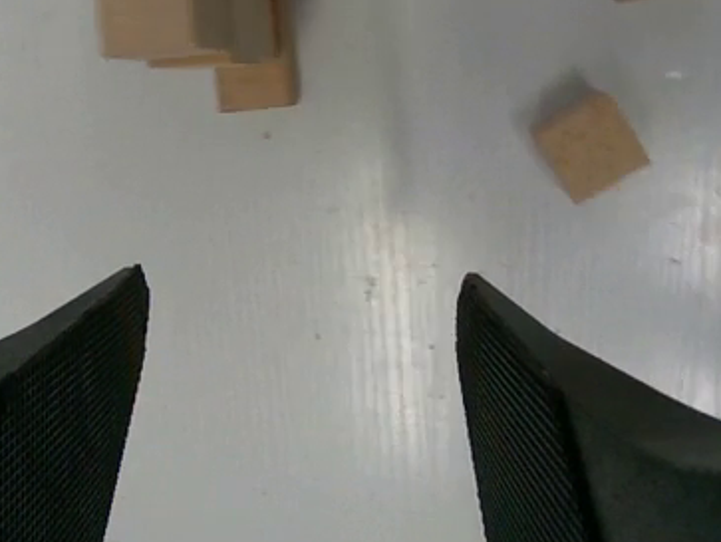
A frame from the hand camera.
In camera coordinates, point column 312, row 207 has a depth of 32.5 cm.
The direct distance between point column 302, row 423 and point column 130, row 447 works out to 8.6 cm.
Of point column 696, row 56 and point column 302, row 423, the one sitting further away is point column 302, row 423.
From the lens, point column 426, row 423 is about 33.8 cm away.
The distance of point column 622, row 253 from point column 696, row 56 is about 7.9 cm.
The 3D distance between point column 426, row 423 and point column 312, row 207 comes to 10.3 cm.
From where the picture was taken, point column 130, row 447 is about 36.7 cm away.
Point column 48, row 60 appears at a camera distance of 33.1 cm.
